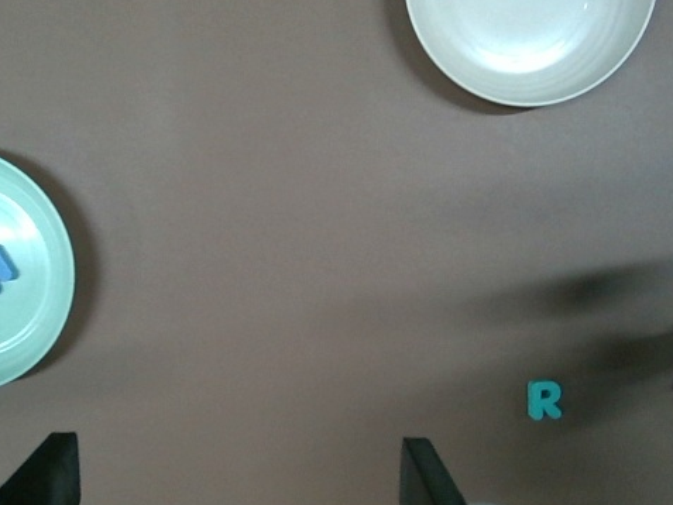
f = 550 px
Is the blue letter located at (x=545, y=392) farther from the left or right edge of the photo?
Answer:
left
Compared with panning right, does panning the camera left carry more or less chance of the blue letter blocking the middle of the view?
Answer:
less
